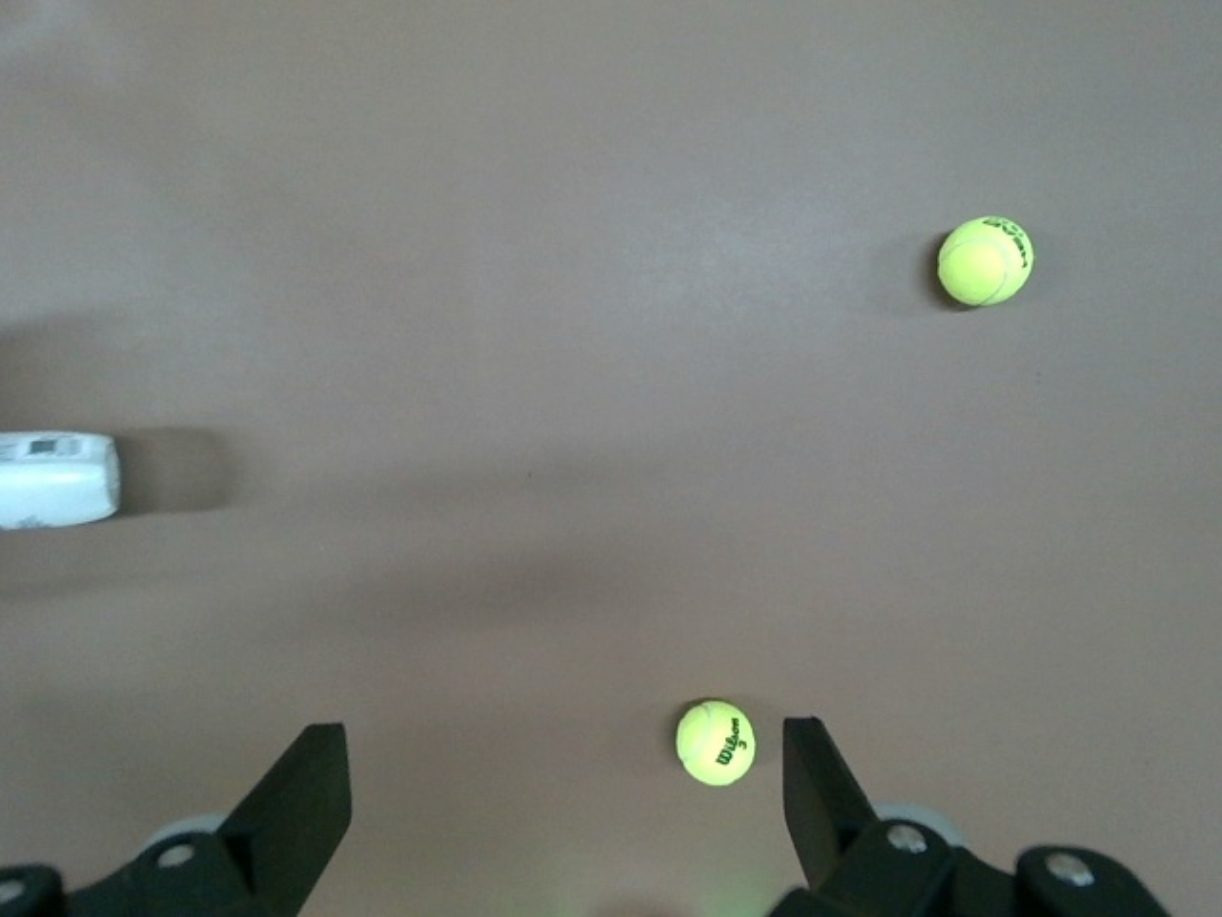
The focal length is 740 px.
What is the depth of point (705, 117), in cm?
59.6
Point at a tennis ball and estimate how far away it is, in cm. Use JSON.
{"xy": [986, 258], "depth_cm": 55.3}
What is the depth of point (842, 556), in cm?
65.1
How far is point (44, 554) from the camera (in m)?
0.67
